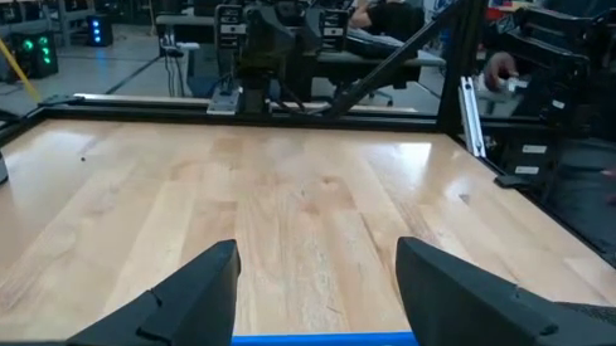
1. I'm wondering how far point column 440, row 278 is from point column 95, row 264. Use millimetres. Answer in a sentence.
The 3D distance between point column 95, row 264 and point column 440, row 278 comes to 342 mm.
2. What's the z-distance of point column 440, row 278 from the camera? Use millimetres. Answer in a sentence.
In camera coordinates, point column 440, row 278 has a depth of 84 mm.
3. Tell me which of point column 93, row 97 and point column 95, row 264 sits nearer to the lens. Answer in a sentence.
Weighing point column 93, row 97 against point column 95, row 264 for camera distance, the nearer is point column 95, row 264.
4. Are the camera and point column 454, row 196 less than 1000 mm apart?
Yes.
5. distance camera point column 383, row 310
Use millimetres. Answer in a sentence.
Point column 383, row 310 lies at roughly 327 mm from the camera.
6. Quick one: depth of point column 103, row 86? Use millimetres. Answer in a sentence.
The camera is separated from point column 103, row 86 by 3964 mm.
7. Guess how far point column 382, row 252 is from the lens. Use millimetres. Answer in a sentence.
The estimated depth of point column 382, row 252 from the camera is 402 mm.
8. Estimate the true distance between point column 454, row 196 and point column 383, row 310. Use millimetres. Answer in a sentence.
A straight line from point column 454, row 196 to point column 383, row 310 would be 251 mm long.
